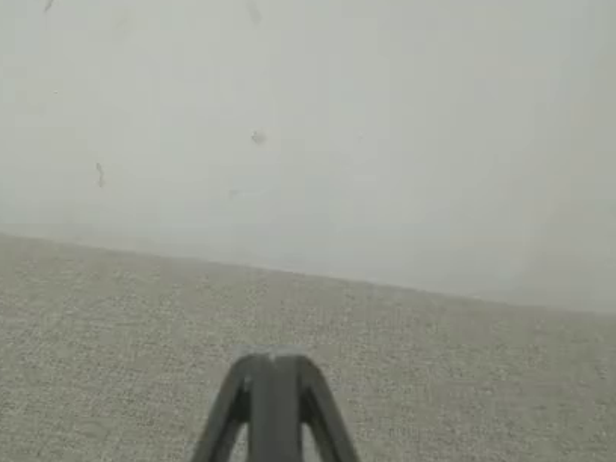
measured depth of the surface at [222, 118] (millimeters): 541
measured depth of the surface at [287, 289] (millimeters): 437
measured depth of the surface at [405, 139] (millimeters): 534
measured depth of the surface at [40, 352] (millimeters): 352
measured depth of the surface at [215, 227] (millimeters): 595
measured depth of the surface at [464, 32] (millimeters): 490
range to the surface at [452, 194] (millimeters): 552
